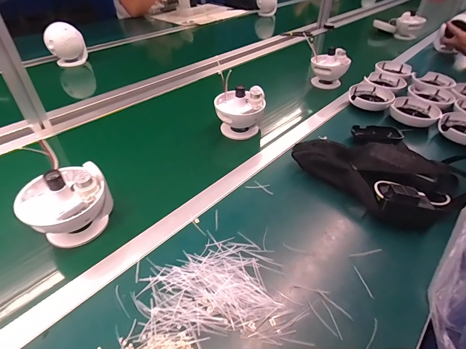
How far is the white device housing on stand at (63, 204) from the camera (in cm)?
44.3
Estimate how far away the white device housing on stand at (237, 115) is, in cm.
66.6
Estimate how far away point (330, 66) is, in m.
0.83
